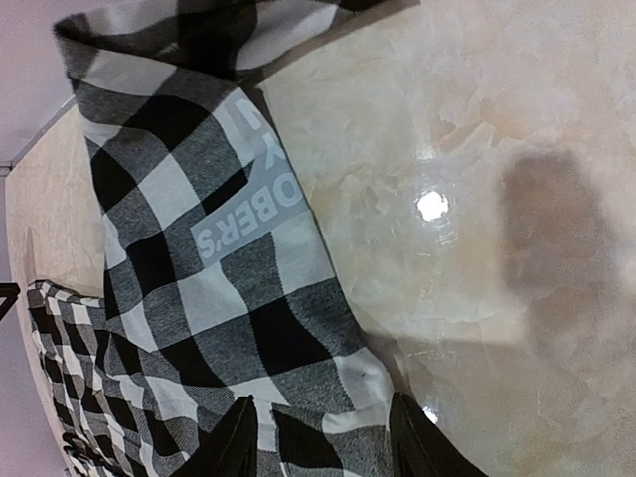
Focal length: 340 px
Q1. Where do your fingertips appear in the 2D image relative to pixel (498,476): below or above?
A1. above

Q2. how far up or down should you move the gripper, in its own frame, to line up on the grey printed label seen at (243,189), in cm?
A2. up 3.8 centimetres

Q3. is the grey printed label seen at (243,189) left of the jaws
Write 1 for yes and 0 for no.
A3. 1

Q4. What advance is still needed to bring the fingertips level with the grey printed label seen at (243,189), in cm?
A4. about 10.2 centimetres

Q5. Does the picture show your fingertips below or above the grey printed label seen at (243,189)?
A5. below

